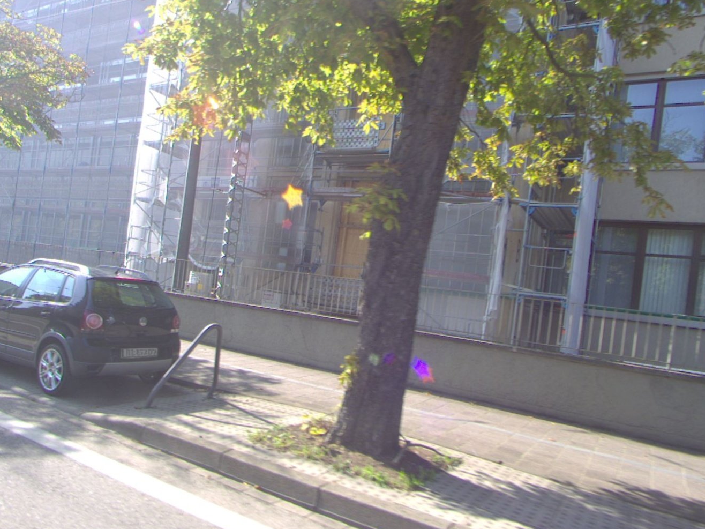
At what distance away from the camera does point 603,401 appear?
7472 millimetres

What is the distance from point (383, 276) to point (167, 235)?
15.4 m

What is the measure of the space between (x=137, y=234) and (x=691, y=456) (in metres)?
17.8

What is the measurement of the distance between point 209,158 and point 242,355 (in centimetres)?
1131

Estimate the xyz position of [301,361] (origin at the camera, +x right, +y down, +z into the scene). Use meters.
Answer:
(-0.98, 1.79, 9.97)

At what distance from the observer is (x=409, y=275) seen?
4.68 m

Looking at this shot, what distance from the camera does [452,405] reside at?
7918 mm

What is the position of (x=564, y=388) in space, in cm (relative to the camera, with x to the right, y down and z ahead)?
(307, 173, 769)

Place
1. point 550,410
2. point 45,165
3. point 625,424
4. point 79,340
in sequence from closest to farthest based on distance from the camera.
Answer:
point 79,340
point 625,424
point 550,410
point 45,165

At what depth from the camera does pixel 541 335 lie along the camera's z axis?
54.1ft

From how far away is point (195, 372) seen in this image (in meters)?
8.16

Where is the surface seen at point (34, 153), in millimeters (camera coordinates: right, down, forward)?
(-17347, -5819, 28614)

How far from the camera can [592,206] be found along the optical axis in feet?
45.7

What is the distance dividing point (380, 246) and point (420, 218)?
42cm

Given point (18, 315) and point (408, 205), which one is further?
point (18, 315)

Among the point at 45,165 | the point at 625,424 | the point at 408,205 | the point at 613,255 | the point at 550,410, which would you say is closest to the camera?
the point at 408,205

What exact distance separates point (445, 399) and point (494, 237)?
18.9 feet

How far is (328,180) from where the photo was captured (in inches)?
664

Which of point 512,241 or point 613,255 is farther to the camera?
point 613,255

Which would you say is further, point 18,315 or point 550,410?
point 550,410

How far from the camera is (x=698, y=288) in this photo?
15092 millimetres

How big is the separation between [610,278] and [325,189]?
8981 millimetres

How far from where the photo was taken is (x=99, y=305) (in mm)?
6410
